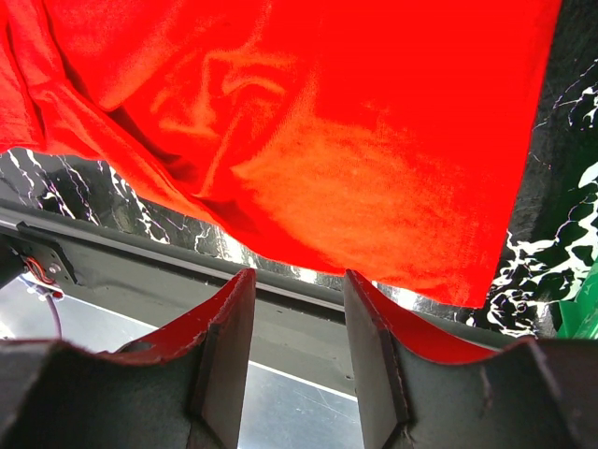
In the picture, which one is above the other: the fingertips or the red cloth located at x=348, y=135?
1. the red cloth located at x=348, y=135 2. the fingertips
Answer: 1. the red cloth located at x=348, y=135
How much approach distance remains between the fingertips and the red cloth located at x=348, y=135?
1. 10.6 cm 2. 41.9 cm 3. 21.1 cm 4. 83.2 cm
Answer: 1. 10.6 cm
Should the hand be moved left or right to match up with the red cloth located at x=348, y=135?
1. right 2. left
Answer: 1. right
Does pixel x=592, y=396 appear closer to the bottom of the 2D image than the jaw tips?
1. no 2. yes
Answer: 2. yes
